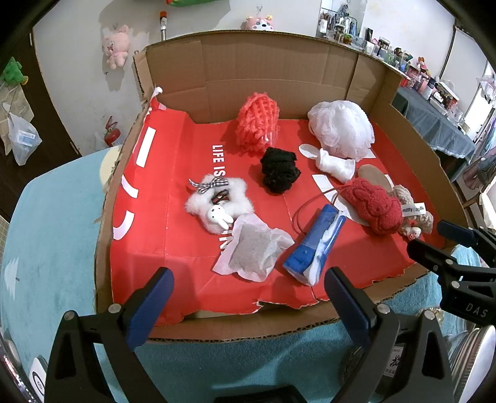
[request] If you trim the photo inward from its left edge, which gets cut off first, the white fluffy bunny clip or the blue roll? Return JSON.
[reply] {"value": "the white fluffy bunny clip"}
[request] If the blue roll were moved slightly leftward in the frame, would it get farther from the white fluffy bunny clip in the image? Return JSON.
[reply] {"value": "no"}
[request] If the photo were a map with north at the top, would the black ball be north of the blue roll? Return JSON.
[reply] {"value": "yes"}
